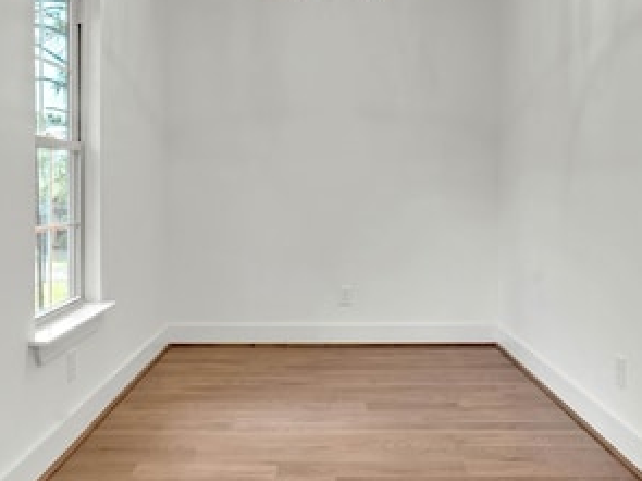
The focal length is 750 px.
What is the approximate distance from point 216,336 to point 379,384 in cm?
143

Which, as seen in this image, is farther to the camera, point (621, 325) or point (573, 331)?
point (573, 331)

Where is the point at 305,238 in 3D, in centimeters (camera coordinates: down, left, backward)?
(-2, 11, -521)

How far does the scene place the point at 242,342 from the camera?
522 centimetres

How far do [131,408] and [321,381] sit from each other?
1044mm

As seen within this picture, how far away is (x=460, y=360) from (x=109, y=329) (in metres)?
2.16

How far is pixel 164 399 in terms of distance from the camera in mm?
3952

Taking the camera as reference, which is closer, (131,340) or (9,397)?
(9,397)

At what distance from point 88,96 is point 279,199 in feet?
6.17

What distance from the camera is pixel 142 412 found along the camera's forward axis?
3736mm

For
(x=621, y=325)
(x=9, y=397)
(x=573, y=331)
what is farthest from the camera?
(x=573, y=331)

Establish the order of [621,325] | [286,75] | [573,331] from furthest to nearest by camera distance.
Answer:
[286,75]
[573,331]
[621,325]

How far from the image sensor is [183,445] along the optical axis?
3275mm

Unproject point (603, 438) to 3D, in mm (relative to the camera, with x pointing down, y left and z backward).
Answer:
(825, -1195, -3284)

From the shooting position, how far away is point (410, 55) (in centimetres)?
510

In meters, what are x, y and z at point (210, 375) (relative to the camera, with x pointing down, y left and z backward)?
(0.76, 0.64, -4.41)

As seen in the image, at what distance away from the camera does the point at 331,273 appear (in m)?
5.23

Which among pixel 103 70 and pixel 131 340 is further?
pixel 131 340

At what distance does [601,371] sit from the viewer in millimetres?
3361

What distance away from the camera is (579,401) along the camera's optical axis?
3.59 m

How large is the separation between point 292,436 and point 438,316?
212 centimetres

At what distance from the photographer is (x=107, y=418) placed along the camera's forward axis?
3.63 m

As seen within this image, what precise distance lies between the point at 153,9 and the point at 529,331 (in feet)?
9.93
